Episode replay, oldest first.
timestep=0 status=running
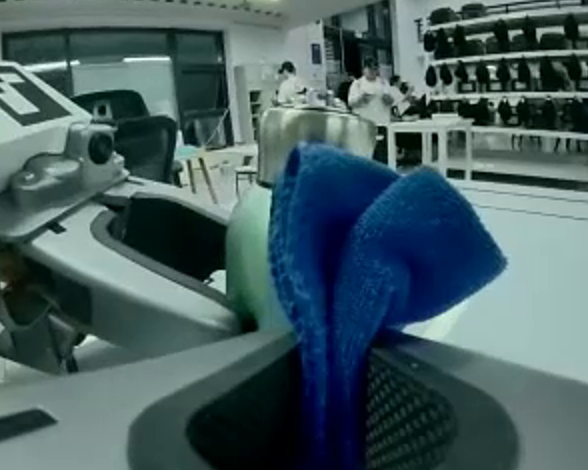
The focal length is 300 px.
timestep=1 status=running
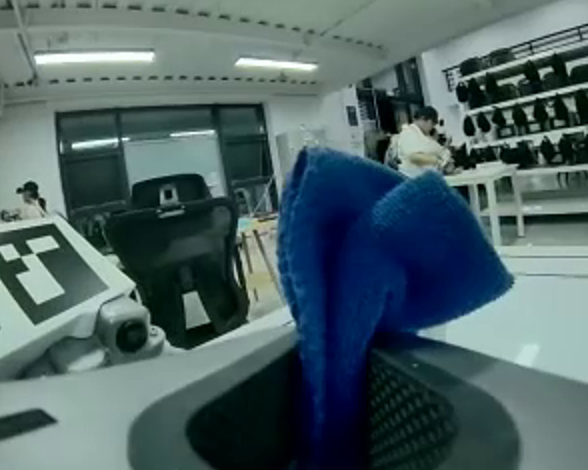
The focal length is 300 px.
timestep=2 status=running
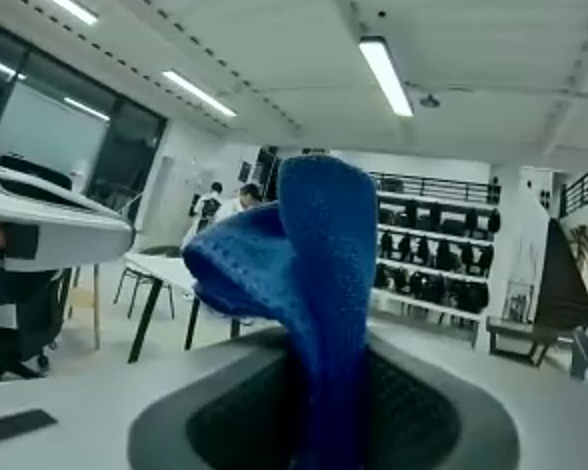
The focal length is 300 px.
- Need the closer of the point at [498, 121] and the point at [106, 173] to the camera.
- the point at [498, 121]
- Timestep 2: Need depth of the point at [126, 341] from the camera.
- 2.15m
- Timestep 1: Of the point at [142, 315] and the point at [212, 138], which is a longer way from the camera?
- the point at [212, 138]
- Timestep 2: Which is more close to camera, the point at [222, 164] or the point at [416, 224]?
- the point at [416, 224]
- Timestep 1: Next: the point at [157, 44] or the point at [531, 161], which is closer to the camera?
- the point at [531, 161]
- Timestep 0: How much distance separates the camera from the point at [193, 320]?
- 0.11m
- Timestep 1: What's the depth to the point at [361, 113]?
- 4.73m
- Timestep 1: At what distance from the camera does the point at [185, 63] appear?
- 3.68m
